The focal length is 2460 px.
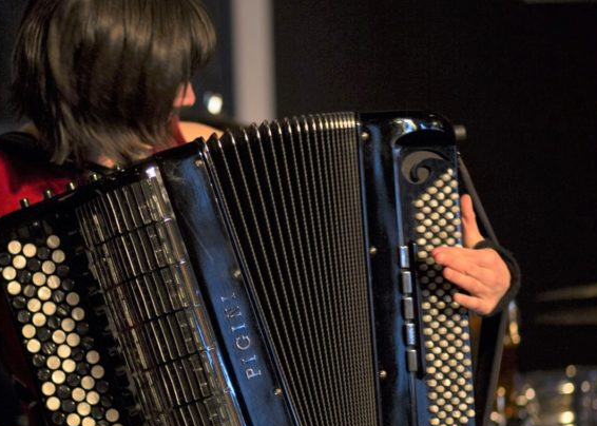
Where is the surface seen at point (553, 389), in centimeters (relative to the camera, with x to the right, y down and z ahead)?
(59, 41, 573)

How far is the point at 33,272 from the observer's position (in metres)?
3.03

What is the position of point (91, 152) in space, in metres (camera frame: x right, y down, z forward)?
(-0.30, -0.09, 3.53)

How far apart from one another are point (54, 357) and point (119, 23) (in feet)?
1.95

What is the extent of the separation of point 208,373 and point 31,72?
2.15ft

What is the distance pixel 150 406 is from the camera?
9.95 feet

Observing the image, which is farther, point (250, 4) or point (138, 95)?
point (250, 4)

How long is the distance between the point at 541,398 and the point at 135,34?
2.52 meters

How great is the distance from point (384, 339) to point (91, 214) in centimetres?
41

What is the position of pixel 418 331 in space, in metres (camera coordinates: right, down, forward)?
(0.15, 0.15, 3.16)

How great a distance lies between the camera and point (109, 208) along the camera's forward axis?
3029 mm

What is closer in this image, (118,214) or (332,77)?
(118,214)

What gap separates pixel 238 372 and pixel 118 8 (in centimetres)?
62

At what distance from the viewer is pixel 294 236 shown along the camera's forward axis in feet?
10.3

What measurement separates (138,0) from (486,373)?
2.32 feet

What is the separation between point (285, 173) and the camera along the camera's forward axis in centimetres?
315

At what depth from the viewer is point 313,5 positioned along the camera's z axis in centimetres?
608

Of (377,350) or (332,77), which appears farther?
(332,77)

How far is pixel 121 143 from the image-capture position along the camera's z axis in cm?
350

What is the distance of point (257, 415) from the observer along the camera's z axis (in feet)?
10.1

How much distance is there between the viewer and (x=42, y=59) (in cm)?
346
